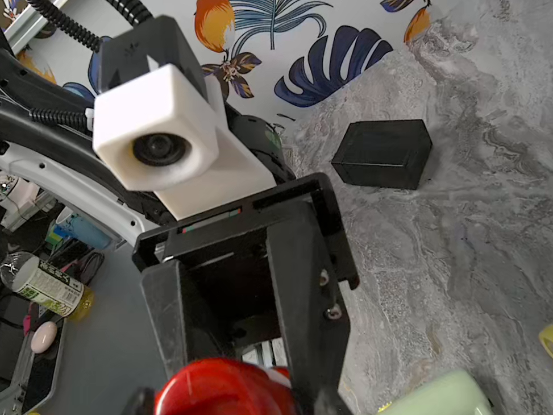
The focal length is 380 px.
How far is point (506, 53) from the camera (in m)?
0.508
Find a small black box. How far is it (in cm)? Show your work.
Location: (381, 156)
Edges: (338, 149), (428, 155)
Apparent span = √((428 - 338)² + (155 - 149)²) = 90 px
Actual span ≈ 11.2 cm
Depth = focal length · actual span / apparent span = 380 · 11.2 / 90 = 47.3 cm
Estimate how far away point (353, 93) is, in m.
0.659
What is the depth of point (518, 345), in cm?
32.6
